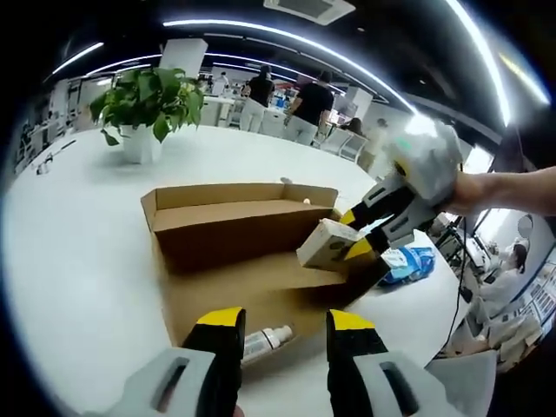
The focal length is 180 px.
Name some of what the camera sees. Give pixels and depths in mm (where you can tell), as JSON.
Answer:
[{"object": "worktop", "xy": [78, 235]}, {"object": "tube", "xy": [266, 341], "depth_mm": 170}]

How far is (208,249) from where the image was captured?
226 mm

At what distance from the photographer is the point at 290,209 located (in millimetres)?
284

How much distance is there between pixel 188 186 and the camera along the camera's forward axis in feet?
0.979

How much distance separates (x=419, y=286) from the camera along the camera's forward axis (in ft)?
1.241

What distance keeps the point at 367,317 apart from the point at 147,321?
1.103 feet

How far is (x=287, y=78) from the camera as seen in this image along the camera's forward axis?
4368 mm

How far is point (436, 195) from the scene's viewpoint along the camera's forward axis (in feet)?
0.444

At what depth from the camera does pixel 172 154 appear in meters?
0.484

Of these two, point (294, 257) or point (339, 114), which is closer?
point (294, 257)

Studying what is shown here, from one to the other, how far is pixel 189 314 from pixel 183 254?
0.249 feet

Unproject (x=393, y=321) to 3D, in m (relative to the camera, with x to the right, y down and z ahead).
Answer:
(0.207, 0.184, 0.273)

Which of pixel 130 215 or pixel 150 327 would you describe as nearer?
pixel 150 327

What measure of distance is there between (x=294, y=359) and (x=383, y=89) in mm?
5443

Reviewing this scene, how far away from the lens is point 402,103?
10.935ft

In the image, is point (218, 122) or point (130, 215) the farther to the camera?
point (218, 122)

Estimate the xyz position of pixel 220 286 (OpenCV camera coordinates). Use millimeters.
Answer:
(-92, 85, 233)

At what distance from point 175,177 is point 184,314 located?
0.352 metres
